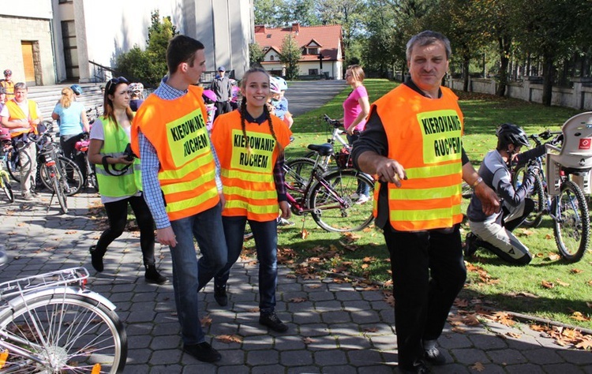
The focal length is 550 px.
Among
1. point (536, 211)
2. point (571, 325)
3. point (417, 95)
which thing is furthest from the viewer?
point (536, 211)

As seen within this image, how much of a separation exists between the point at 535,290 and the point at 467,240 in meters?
1.01

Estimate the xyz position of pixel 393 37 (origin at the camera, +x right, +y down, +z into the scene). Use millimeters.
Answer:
(10906, -16734, 61281)

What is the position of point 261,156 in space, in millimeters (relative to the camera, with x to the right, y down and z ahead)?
(-256, -226, 4082)

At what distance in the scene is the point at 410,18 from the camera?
2333 inches

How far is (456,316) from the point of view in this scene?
443 cm

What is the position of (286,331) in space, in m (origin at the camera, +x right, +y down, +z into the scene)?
(-0.08, 1.12, 4.23)

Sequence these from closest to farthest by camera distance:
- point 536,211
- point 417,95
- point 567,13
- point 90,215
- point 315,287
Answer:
point 417,95
point 315,287
point 536,211
point 90,215
point 567,13

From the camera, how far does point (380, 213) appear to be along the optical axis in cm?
329

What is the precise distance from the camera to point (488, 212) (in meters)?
3.58

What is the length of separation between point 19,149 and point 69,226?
2.60 metres

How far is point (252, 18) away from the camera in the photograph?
67.7 metres

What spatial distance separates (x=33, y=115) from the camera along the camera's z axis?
1002cm

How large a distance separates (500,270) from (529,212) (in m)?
0.85

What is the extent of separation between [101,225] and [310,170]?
302 centimetres

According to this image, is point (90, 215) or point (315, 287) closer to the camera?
point (315, 287)

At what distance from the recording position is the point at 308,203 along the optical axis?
22.4 feet

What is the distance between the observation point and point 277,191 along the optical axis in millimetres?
4246

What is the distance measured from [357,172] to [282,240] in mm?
1274

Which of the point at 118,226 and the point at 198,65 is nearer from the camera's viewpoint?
the point at 198,65

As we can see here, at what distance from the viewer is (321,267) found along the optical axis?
5.68 meters

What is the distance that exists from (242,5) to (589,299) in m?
46.7

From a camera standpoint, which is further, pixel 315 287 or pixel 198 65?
pixel 315 287
